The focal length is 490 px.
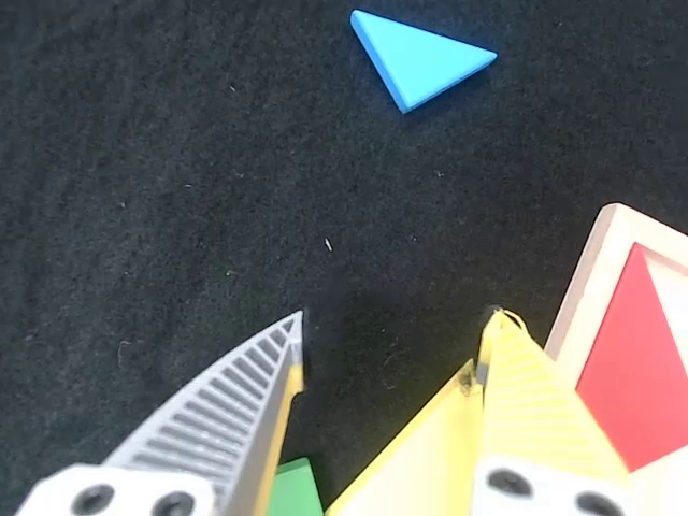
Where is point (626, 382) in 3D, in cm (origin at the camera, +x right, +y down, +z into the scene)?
(9.1, 4.1, 15.3)

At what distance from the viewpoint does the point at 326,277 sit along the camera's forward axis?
0.152m

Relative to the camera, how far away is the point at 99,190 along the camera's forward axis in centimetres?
14.5

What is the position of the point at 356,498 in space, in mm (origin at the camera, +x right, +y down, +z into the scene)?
(7, 74, 147)

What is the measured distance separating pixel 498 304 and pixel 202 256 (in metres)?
0.095

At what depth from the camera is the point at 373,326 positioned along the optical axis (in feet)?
0.504

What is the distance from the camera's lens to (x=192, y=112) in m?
0.149

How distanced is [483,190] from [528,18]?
2.33 inches

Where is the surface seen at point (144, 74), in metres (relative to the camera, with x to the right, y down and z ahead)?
(-0.056, -0.053, 0.148)

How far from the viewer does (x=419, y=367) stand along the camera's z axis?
155 millimetres

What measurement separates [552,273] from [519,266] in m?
0.011

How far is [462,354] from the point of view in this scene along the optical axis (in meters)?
0.157

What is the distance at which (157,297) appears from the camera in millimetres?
146

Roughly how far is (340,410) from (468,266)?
6.1 cm

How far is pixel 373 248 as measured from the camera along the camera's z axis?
0.505 ft

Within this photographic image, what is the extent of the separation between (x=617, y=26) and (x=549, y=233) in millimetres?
75

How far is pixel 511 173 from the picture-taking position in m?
0.160

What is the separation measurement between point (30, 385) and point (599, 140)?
0.193 meters
